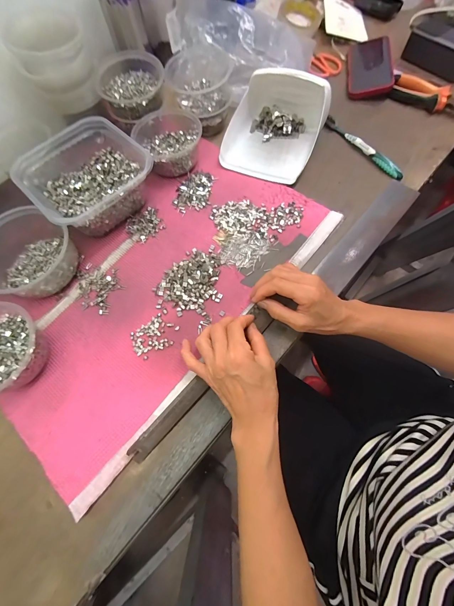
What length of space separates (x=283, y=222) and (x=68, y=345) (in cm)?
36.5

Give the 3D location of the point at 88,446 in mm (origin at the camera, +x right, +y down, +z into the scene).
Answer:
(-167, 172, 329)

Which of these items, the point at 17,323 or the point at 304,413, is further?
the point at 304,413

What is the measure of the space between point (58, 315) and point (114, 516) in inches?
10.58

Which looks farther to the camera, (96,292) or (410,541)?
(96,292)

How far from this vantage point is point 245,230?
427 millimetres

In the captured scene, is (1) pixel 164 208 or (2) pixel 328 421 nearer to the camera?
(1) pixel 164 208

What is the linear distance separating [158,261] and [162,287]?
0.047 m

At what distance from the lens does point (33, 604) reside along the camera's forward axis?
0.927 ft

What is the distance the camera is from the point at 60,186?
17.78 inches

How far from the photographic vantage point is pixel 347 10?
0.639 metres

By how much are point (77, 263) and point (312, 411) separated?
500 millimetres

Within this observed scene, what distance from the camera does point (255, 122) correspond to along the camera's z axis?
521mm

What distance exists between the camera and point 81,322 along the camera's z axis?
1.290 feet

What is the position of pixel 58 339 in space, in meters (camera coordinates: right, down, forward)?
(-0.238, 0.051, 0.386)

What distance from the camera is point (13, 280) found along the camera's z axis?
403mm

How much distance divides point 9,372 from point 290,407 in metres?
0.468

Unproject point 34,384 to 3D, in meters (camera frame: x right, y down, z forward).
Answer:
(-0.254, 0.108, 0.361)

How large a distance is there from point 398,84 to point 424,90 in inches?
2.03

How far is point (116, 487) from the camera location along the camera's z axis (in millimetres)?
317

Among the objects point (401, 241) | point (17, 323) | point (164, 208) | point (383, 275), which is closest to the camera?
point (17, 323)

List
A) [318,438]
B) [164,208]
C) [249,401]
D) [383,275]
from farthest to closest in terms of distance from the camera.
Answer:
1. [383,275]
2. [318,438]
3. [164,208]
4. [249,401]

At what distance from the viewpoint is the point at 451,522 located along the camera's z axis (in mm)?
214
